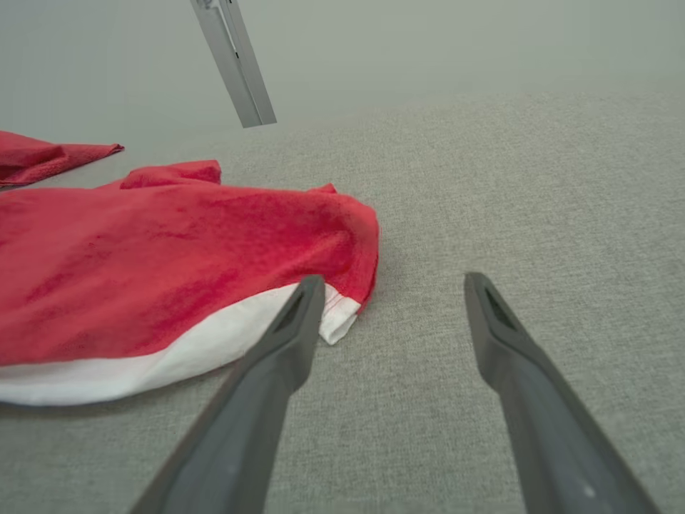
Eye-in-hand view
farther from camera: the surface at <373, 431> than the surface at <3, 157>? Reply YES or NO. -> NO.
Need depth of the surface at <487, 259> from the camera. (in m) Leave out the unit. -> 0.184
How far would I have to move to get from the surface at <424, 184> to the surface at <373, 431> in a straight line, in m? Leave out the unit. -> 0.166
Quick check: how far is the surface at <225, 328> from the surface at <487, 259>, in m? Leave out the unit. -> 0.136
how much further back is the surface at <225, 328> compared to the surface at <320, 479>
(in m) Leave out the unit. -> 0.028
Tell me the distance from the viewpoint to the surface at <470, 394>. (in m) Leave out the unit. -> 0.140
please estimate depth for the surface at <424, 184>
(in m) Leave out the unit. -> 0.244
